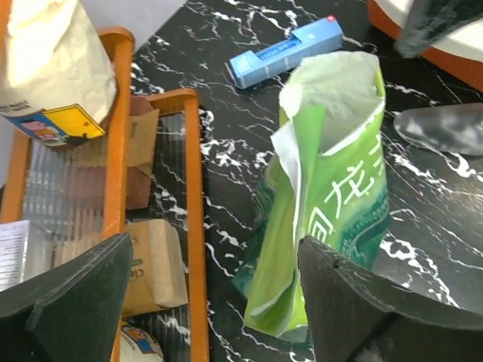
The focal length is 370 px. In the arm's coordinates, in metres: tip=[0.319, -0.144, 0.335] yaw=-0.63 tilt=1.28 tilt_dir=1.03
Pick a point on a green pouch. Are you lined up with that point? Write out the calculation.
Green pouch: at (327, 192)
Where the gripper would land if lowered vertically: (286, 315)
Gap right in the picture: about 0.053 m
Gap up in the picture: about 0.068 m
Picture right, in the arm's axes = (cos(yaw), sin(yaw)) = (cos(-0.63), sin(-0.63)) = (0.808, -0.589)
Picture up, in the arm's axes = (-sin(yaw), cos(yaw)) = (0.589, 0.808)
Move = gap right * picture right + gap up * picture up = 0.053 * (0.808, -0.589) + 0.068 * (0.589, 0.808) = (0.083, 0.024) m
New position = tip + move = (0.319, -0.144) + (0.083, 0.024) = (0.402, -0.120) m
Distance to move = sqrt(0.083^2 + 0.024^2) = 0.086 m
Lined up (within 0.02 m)? 0.086 >= 0.02, so no
